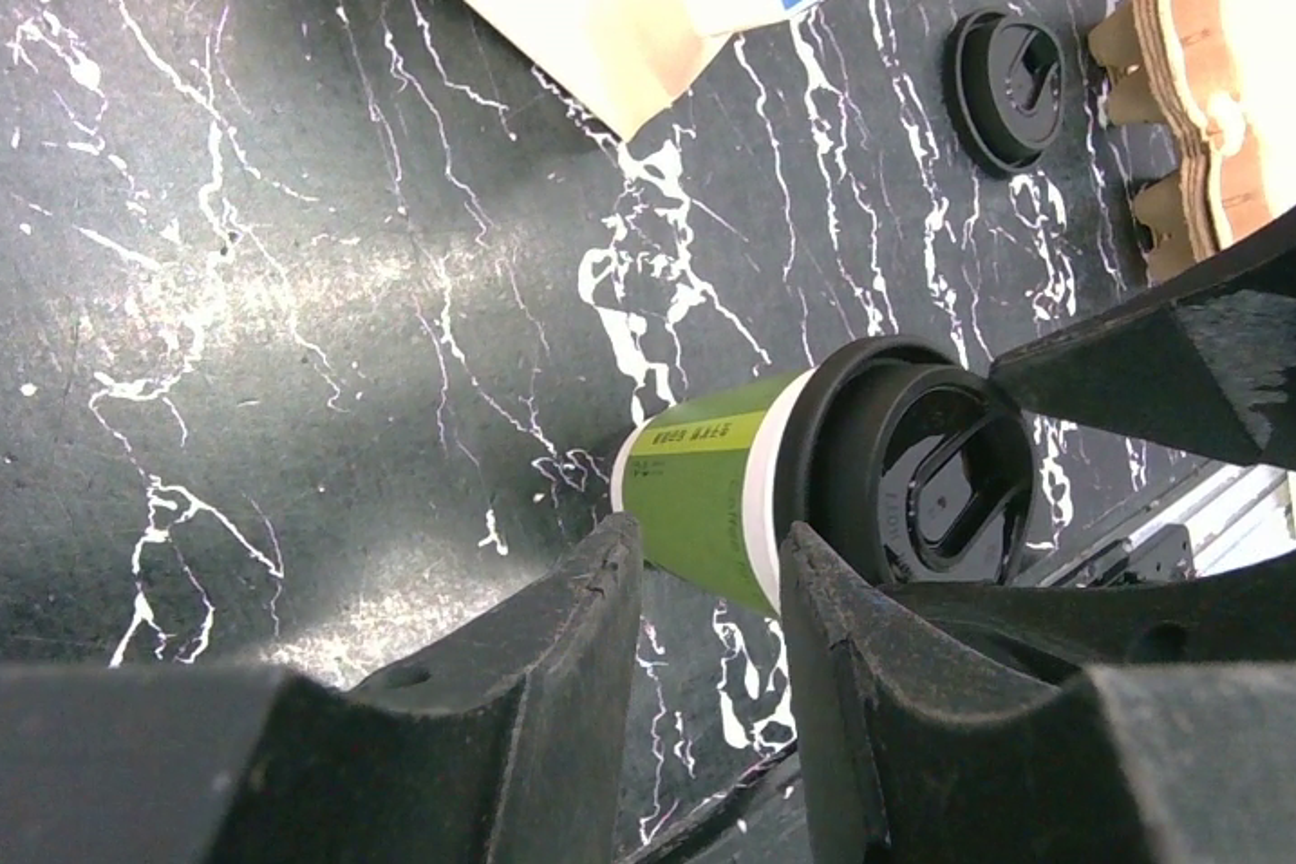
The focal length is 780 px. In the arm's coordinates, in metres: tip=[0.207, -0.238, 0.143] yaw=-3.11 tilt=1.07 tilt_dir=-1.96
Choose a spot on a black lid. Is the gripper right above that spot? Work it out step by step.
Black lid: pixel (1002, 73)
Spot straight below the gripper: (707, 534)
Error right in the picture ≈ 0.263 m
Error up in the picture ≈ 0.220 m
Picture right, in the arm's axes = (cos(yaw), sin(yaw)) = (cos(-3.11), sin(-3.11)) = (-1.000, -0.032)
Picture up, in the arm's axes = (-sin(yaw), cos(yaw)) = (0.032, -1.000)
Move = error right × picture right + error up × picture up = 0.263 × (-1.000, -0.032) + 0.220 × (0.032, -1.000) = (-0.256, -0.228) m
Goal = tip + move = (0.207, -0.238) + (-0.256, -0.228) = (-0.049, -0.466) m
Length of the move = √((-0.256)² + (-0.228)²) = 0.343 m
Lined up (within 0.02 m)? 0.343 ≥ 0.02, so no
